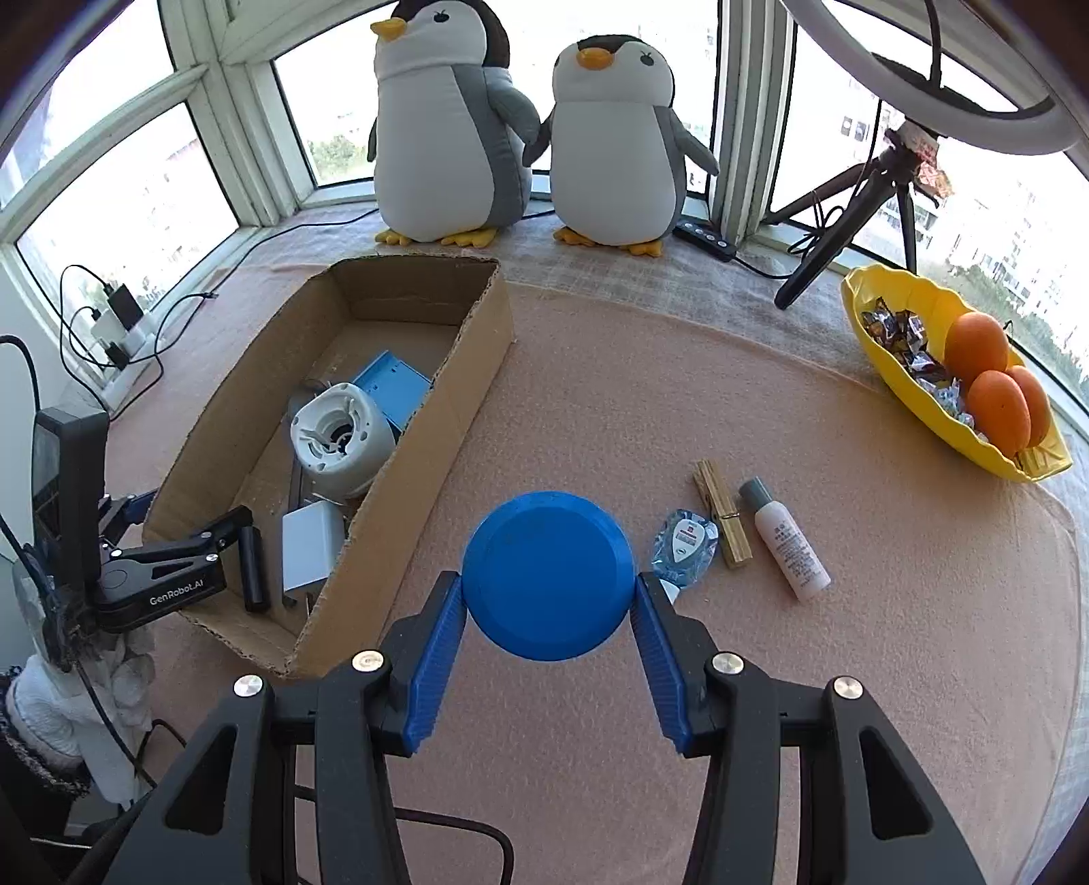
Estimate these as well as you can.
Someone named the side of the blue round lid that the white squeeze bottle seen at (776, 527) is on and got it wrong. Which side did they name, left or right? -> left
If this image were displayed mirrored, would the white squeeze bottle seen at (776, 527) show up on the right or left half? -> left
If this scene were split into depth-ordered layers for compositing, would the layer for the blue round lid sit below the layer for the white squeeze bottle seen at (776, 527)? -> no
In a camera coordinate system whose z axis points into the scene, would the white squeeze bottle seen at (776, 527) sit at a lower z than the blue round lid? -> no
